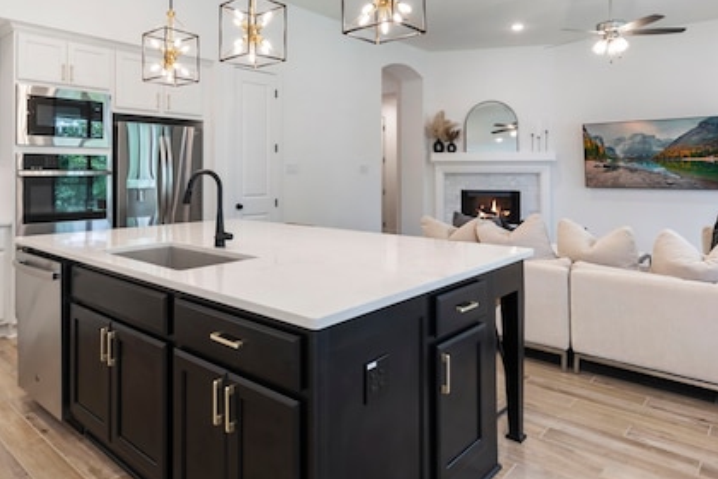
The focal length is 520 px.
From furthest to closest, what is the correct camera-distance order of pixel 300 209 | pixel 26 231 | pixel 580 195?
pixel 580 195, pixel 300 209, pixel 26 231

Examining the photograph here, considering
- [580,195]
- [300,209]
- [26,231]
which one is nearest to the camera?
[26,231]

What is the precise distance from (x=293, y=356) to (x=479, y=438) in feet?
3.64

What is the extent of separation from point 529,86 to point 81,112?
247 inches

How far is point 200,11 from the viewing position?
456cm

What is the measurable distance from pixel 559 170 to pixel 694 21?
7.68 feet

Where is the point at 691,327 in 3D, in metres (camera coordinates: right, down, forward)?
(1.74, 0.45, 3.05)

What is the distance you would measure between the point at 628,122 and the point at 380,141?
3237 mm

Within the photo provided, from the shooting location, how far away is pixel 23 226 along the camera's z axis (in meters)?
3.49

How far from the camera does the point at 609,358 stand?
3.34m

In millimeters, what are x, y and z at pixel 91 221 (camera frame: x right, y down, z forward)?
(-2111, -140, 3862)

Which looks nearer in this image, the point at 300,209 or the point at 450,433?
the point at 450,433

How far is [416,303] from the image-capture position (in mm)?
1712

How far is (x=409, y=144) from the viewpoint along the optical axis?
27.1ft

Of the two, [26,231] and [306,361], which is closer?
[306,361]

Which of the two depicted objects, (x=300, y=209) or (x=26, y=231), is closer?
(x=26, y=231)

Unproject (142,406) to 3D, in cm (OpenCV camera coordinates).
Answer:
(-81, 61, 191)

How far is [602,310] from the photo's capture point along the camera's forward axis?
3.30 m

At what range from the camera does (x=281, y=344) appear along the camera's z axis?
139 cm

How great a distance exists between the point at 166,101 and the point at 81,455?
9.86ft

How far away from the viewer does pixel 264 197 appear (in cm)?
524

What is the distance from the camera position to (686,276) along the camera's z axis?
309 centimetres

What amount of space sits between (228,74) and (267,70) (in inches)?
20.4
